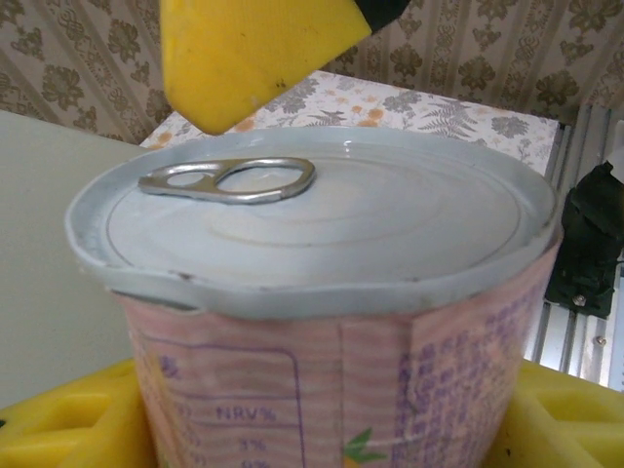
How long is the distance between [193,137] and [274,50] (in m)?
0.697

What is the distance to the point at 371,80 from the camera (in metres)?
0.850

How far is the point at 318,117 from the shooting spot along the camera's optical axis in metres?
0.734

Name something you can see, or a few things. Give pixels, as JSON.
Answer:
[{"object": "pink-labelled can", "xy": [341, 224]}]

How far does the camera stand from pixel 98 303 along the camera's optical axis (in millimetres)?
145

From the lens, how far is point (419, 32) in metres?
0.712

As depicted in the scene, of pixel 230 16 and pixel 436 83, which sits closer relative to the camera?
pixel 230 16

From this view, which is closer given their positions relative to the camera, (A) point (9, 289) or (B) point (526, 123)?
(A) point (9, 289)

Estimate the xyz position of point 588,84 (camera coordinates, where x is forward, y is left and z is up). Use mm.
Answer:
(642, -466, 257)

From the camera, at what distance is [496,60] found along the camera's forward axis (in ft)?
2.242

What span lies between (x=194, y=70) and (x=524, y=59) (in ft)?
2.440

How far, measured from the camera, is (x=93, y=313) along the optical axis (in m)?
0.143

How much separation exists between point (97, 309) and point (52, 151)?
10.9 centimetres

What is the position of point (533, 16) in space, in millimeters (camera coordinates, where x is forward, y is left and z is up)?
(601, -350, 350)

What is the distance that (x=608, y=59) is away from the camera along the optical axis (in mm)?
599

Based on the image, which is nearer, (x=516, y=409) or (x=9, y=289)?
(x=516, y=409)

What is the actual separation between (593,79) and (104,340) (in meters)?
0.794

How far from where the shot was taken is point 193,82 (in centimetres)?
9.0
